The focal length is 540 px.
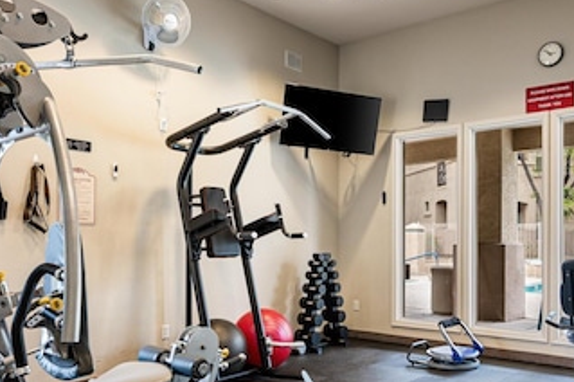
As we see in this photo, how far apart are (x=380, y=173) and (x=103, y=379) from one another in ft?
15.6

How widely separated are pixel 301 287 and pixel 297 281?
8 centimetres

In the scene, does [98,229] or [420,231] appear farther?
[420,231]

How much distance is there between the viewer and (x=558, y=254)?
17.0 ft

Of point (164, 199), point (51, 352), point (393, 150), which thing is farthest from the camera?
point (393, 150)

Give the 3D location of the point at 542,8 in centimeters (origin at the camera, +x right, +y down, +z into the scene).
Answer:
(261, -184, 551)

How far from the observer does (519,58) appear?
5632mm

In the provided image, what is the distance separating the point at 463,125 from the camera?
235 inches

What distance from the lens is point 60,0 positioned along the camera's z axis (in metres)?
4.60

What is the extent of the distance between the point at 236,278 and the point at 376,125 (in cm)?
245

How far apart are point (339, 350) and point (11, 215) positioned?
11.7ft

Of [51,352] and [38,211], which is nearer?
[51,352]

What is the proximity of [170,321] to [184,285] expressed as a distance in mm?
366

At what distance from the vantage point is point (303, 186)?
657 cm

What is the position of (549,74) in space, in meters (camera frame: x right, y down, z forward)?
(2.65, -1.16, 5.39)

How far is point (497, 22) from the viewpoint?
5826 mm

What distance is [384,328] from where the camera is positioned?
21.2ft

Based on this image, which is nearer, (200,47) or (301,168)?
(200,47)

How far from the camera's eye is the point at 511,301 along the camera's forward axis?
685 cm

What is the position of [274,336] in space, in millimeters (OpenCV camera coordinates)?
(-106, 1323, 4851)

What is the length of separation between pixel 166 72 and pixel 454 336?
13.3ft

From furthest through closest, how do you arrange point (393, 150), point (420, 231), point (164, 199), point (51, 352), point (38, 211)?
point (420, 231), point (393, 150), point (164, 199), point (38, 211), point (51, 352)

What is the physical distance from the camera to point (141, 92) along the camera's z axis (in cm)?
505
